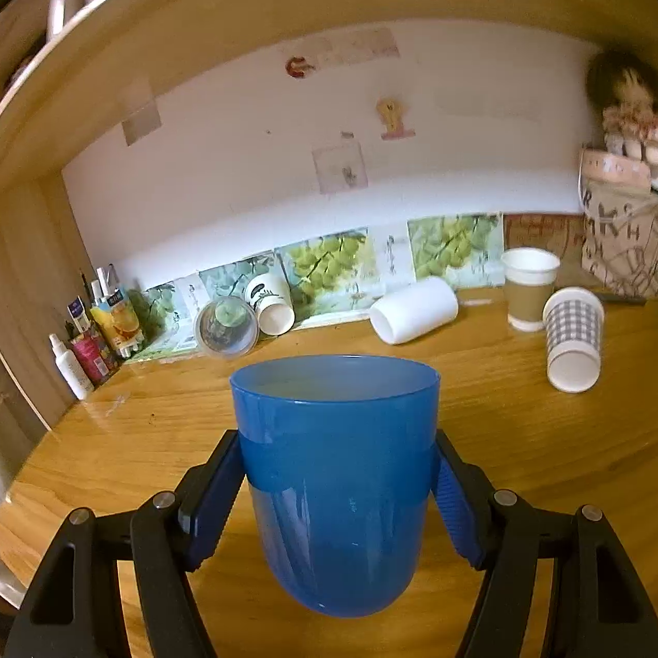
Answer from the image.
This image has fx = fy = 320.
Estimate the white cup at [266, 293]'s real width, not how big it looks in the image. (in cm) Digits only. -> 5.6
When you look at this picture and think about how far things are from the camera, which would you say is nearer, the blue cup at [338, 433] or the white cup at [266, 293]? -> blue cup
